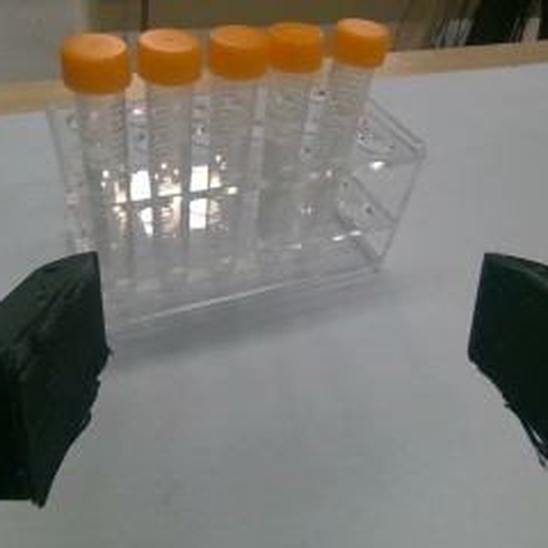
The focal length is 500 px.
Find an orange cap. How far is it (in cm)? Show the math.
Position in the image: (94, 53)
Edge pixels: (62, 65), (129, 65)
Apparent span = 129 - 62 = 67 px
True span ≈ 2.0 cm
Distance from the camera = focal length × true span / apparent span = 500 × 2.0 / 67 = 14.9 cm
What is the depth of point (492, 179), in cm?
34.4
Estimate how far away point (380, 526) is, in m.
0.17
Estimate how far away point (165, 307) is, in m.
0.23
